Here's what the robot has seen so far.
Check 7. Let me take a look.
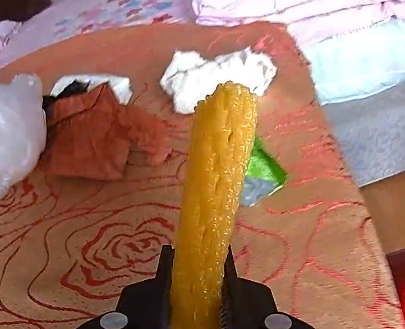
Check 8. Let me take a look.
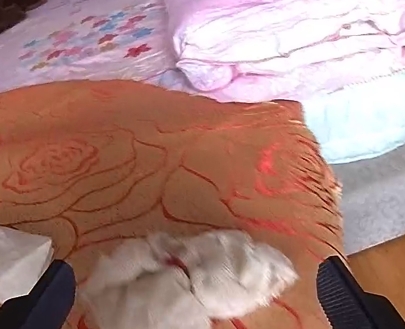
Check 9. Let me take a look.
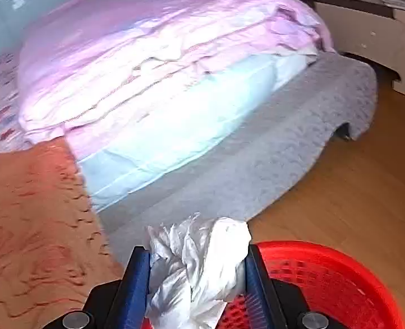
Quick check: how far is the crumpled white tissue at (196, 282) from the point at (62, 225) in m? 0.262 meters
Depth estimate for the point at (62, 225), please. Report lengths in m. 0.321 meters
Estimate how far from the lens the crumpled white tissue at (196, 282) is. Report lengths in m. 0.099 meters
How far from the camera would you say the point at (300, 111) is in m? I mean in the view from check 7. 0.255 meters
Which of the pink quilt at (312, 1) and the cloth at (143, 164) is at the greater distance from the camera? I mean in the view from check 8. the pink quilt
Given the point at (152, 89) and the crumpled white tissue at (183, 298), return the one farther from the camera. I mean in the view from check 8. the point at (152, 89)
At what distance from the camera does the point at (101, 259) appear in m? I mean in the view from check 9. 0.355 meters
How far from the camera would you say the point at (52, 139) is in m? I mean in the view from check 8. 0.274 meters
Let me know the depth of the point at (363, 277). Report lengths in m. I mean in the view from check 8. 0.737 meters
